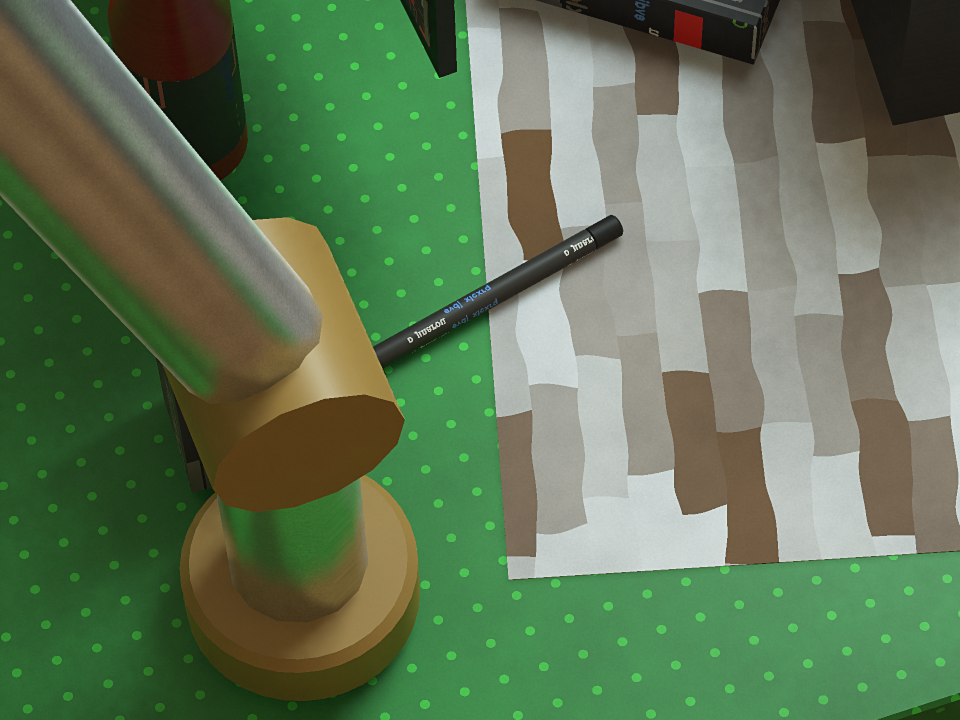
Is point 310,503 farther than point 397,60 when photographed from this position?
No

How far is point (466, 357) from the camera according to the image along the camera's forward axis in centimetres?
152.2

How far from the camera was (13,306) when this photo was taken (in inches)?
60.55

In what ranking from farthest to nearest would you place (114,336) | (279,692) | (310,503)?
1. (114,336)
2. (279,692)
3. (310,503)

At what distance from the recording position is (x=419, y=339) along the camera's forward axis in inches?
59.68

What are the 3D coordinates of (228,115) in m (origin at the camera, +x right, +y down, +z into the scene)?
(-0.107, -0.104, 1.534)

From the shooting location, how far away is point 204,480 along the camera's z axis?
1.486 metres

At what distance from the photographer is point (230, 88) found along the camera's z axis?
152.2cm

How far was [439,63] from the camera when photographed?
57.73 inches

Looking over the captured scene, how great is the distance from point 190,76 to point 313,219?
9.8cm

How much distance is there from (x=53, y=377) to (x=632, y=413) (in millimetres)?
244

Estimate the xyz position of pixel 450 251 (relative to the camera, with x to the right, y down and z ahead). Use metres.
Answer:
(-0.013, -0.046, 1.548)

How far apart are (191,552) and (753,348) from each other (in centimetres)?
25.7

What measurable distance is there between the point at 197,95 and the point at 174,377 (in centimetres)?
24.4

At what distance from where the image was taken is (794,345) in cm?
152.1

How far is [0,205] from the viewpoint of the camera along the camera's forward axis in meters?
1.563

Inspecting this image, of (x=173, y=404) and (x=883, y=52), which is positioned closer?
(x=173, y=404)
